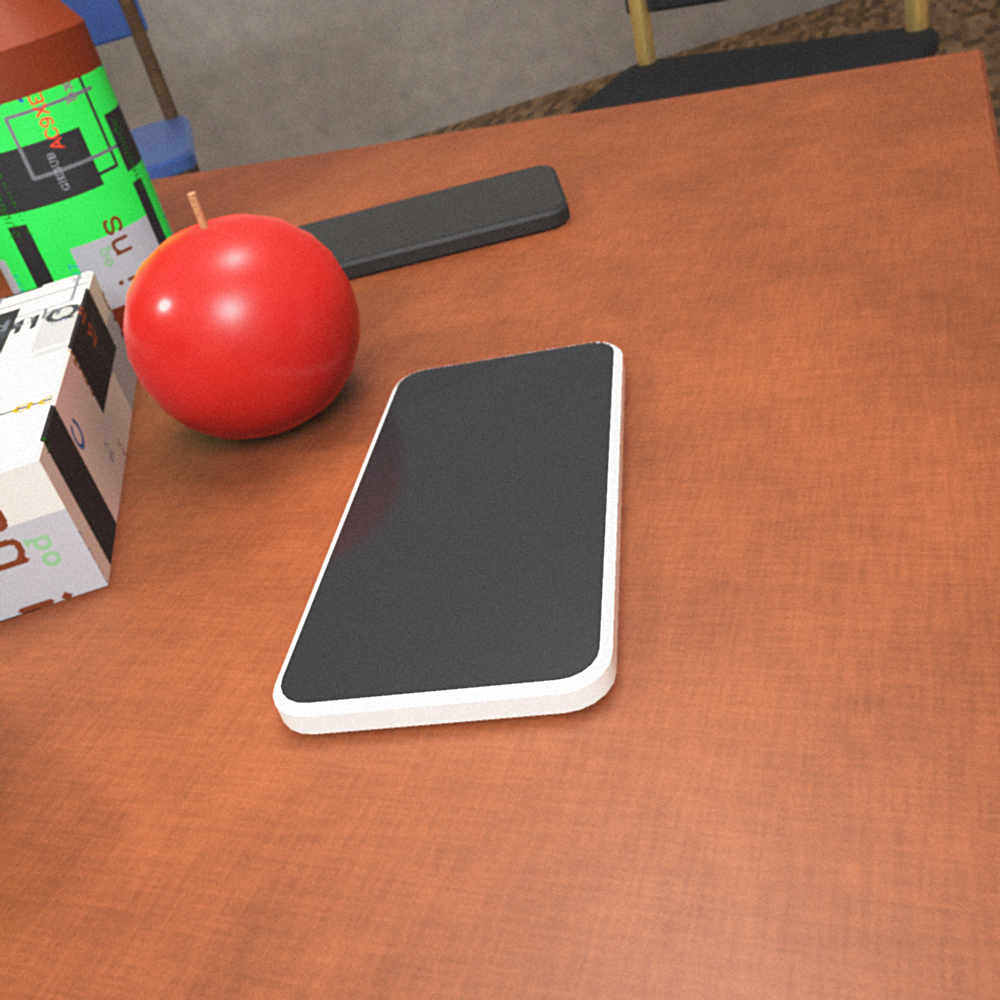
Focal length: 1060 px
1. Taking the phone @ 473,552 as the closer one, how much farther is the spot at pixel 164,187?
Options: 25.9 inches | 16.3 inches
16.3 inches
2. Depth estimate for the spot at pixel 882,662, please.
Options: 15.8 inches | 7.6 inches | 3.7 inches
7.6 inches
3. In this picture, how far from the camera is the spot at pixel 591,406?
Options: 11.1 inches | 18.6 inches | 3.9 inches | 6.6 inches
11.1 inches
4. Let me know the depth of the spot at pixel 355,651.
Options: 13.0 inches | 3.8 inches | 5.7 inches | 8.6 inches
8.6 inches
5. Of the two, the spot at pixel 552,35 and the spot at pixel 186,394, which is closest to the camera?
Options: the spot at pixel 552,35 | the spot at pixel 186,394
the spot at pixel 186,394
